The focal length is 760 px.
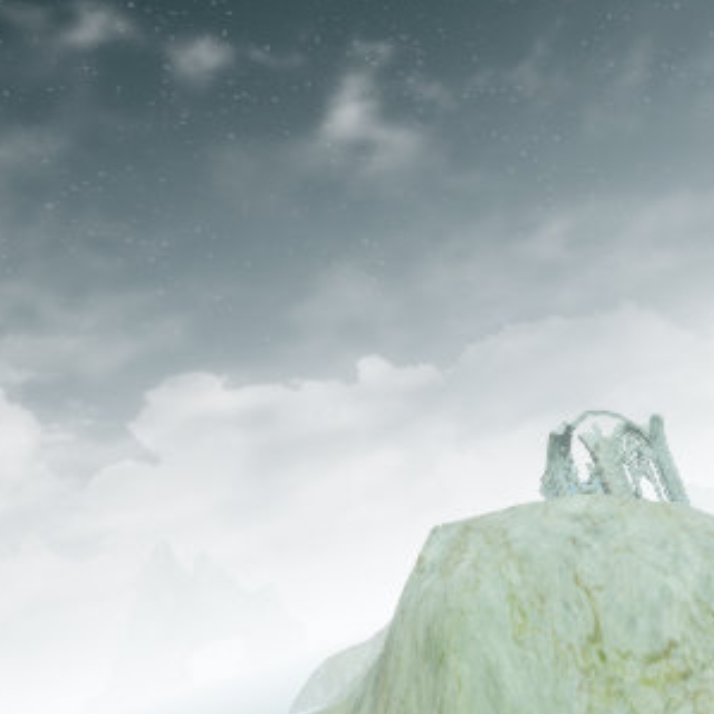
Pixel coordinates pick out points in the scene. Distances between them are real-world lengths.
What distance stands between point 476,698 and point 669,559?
6.90 m

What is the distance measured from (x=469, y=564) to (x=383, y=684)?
17.3 feet

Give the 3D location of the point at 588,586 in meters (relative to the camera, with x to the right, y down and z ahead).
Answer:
(7.12, 6.93, 22.43)

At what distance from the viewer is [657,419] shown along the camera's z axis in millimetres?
51538

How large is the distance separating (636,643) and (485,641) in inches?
171

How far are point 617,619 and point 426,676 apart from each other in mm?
6174

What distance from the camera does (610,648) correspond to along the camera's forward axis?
21.1 m

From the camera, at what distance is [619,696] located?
20.1 meters

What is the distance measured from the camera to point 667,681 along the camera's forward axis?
1977cm

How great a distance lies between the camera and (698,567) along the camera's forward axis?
21.3 meters

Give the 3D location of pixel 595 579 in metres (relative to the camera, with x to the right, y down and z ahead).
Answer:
(7.36, 6.74, 22.47)

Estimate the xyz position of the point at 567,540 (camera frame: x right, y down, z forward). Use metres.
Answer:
(6.87, 5.91, 23.86)

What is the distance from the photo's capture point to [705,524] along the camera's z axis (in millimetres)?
22723

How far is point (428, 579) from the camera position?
1028 inches

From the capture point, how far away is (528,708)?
829 inches

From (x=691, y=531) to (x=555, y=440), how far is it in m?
31.9

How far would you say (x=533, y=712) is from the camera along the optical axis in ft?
68.7
